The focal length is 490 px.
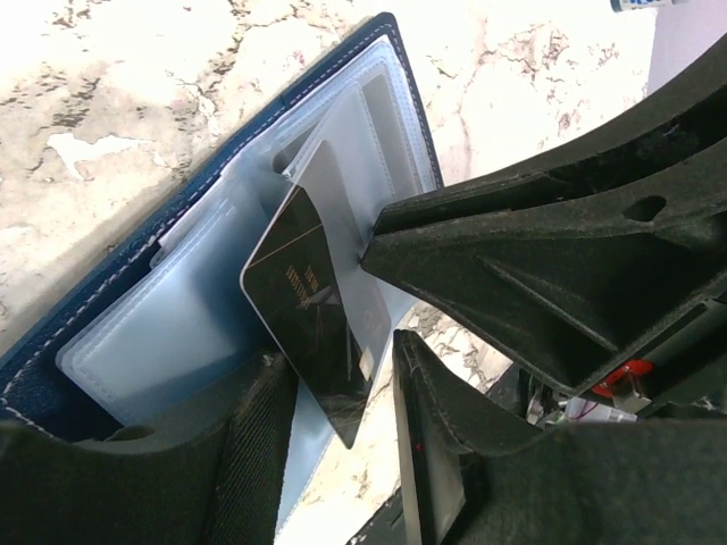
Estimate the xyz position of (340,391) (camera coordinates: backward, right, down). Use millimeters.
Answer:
(-153, -7, 37)

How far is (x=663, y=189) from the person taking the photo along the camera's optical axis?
0.385 ft

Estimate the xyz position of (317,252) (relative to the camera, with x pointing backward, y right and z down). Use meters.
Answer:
(-0.135, -0.013, -0.005)

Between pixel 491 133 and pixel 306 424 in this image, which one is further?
pixel 491 133

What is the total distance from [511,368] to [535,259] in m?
0.219

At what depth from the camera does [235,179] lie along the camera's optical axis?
0.413 ft

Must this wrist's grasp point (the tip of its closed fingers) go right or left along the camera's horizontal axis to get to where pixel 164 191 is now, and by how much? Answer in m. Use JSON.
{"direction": "left", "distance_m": 0.043}

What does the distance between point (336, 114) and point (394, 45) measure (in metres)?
0.047

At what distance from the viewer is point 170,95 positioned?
117mm

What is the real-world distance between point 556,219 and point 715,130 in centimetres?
5.0

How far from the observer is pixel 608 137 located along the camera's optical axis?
0.143 meters

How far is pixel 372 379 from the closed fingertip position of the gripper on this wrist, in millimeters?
35

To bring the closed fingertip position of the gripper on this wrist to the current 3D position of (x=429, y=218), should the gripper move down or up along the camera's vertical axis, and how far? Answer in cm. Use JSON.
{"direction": "up", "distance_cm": 3.8}

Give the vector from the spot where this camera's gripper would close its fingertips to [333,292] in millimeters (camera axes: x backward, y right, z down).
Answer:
(4, -3, -15)

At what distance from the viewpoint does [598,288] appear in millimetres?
142

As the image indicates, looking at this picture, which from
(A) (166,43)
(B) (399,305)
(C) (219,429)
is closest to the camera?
(C) (219,429)

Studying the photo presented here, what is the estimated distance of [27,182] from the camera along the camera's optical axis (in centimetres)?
9.7

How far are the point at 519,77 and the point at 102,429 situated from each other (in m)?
0.262

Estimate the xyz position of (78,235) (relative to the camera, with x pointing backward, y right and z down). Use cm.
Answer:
(-10.6, -6.1, -0.8)

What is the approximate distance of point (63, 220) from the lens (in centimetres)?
10.3

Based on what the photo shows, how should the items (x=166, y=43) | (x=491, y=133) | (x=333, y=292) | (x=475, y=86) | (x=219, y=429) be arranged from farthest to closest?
(x=491, y=133) > (x=475, y=86) > (x=333, y=292) > (x=166, y=43) > (x=219, y=429)

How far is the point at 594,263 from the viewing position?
0.450 ft

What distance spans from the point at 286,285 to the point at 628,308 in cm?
9.7

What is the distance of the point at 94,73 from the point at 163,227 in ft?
0.114

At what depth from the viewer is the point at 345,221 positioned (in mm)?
153

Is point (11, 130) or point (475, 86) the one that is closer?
point (11, 130)

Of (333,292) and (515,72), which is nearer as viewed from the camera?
(333,292)
